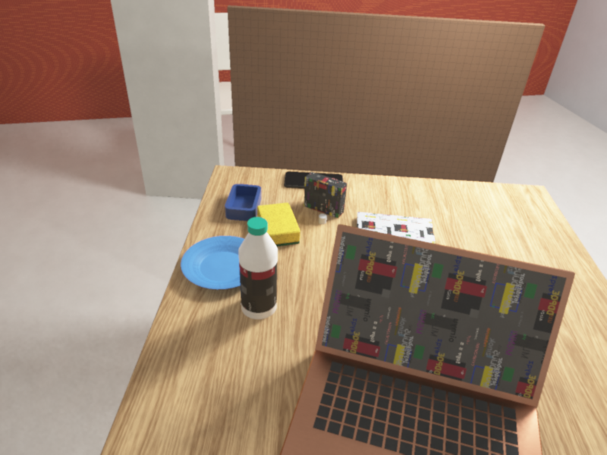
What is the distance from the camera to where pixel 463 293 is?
2.206 ft

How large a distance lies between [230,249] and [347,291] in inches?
11.95

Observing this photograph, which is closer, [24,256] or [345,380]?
[345,380]

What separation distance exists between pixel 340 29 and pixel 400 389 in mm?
976

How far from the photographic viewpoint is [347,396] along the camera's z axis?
672 mm

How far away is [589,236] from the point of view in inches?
101.01

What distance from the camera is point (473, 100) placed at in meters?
1.390

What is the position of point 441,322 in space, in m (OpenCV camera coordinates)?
(0.198, 0.136, 0.685)

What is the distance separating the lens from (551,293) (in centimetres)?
64.6

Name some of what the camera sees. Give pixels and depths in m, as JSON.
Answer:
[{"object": "plate", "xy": [213, 262], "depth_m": 0.898}, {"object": "laptop", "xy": [428, 351], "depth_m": 0.696}, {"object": "sponge", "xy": [280, 224], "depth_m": 0.957}, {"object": "tray", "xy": [243, 202], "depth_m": 1.065}]

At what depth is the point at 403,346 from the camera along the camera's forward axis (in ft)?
2.308

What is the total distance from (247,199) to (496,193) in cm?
59.2

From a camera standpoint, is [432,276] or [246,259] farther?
[246,259]

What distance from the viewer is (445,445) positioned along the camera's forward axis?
0.622 m

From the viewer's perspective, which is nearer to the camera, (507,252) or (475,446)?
(475,446)

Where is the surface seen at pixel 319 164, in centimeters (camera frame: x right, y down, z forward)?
(5.0, -20.2, 154.2)

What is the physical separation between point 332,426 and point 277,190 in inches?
23.71

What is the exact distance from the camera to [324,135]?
147.9cm
